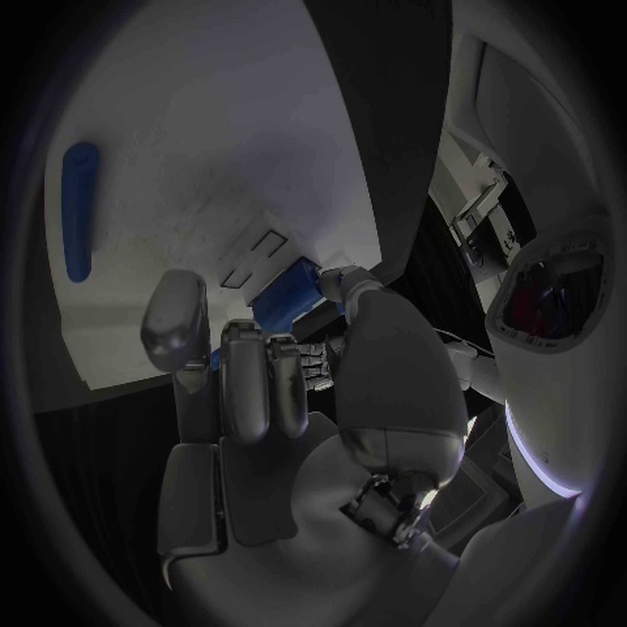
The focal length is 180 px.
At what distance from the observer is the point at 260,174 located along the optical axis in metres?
0.079

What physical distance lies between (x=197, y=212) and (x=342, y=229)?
12.9 cm

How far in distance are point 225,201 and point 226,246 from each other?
32 mm

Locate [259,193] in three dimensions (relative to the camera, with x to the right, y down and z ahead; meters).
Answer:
(-0.028, -0.054, 0.089)

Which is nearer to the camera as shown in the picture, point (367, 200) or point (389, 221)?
point (367, 200)

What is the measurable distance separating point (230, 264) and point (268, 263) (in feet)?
0.093

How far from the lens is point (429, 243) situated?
3.489 feet

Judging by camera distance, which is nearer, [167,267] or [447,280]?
[167,267]

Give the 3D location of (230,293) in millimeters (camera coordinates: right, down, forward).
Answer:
(-76, -15, 162)

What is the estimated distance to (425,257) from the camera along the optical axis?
3.566 feet

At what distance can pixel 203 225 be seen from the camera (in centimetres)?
8.5

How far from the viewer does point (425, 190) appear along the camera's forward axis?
0.168 metres

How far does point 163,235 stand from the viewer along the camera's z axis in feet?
0.242

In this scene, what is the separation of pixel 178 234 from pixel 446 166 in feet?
4.779

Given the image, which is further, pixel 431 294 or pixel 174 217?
pixel 431 294

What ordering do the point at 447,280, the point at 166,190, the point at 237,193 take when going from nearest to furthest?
1. the point at 166,190
2. the point at 237,193
3. the point at 447,280

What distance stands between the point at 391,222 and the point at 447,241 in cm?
123.5

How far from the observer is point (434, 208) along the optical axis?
101.3 cm

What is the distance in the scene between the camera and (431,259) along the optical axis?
1064mm

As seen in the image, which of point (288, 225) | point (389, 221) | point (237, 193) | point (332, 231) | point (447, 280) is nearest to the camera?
point (237, 193)

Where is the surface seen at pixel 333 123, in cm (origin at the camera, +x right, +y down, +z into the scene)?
(1.3, -7.9, 7.1)

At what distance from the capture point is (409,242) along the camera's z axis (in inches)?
12.77

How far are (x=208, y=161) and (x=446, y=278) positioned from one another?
1408 millimetres
